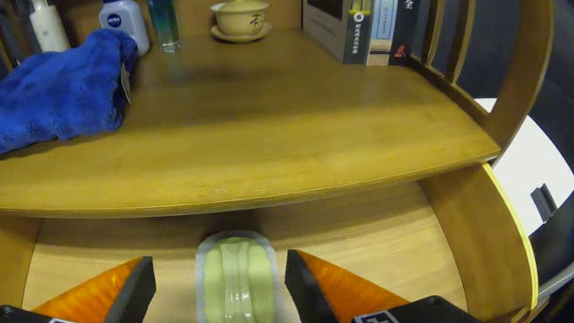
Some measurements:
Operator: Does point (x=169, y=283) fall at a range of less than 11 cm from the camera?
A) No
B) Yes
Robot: A
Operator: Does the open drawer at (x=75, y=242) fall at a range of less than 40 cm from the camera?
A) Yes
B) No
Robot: A
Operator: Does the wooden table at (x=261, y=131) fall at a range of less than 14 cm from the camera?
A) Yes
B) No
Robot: B
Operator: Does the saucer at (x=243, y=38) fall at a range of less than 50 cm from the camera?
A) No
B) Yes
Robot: B
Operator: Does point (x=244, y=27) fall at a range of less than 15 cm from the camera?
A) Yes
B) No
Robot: B
